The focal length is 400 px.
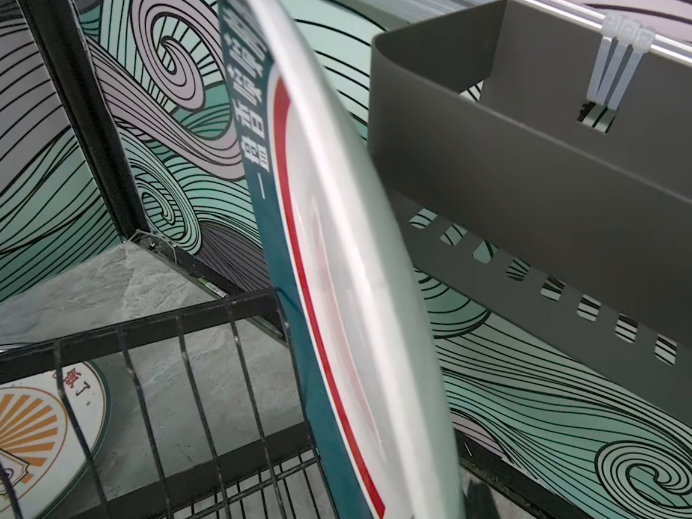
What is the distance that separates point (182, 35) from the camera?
43.0 centimetres

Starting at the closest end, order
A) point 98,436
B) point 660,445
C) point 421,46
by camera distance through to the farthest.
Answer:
point 421,46 < point 660,445 < point 98,436

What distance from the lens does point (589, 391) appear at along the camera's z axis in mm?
316

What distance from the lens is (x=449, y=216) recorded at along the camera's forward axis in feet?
0.405

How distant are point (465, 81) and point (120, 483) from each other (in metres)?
0.433

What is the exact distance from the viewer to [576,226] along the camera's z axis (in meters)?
0.096

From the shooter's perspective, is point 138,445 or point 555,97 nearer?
point 555,97

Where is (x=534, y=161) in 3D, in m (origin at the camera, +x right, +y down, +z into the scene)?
(0.048, -0.024, 0.096)

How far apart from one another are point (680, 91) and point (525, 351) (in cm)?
24.5

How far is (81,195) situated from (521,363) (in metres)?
0.594

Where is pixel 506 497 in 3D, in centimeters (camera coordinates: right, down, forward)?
(17.2, 24.2, 40.3)

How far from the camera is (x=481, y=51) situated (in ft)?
0.618

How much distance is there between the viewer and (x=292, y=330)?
0.187 metres

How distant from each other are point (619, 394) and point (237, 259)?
476 mm

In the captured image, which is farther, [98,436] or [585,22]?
[98,436]

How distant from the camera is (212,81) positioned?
436 mm

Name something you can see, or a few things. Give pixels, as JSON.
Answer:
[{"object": "raised basket", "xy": [109, 480]}, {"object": "green-rimmed white plate", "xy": [346, 324]}]

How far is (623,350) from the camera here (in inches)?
4.10
